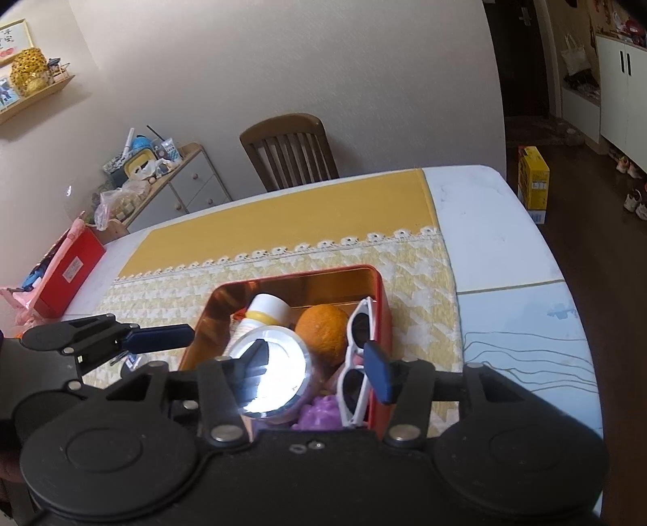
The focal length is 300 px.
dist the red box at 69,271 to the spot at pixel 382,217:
86.4 centimetres
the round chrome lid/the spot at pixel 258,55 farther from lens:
the spot at pixel 258,55
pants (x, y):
can't see any pants
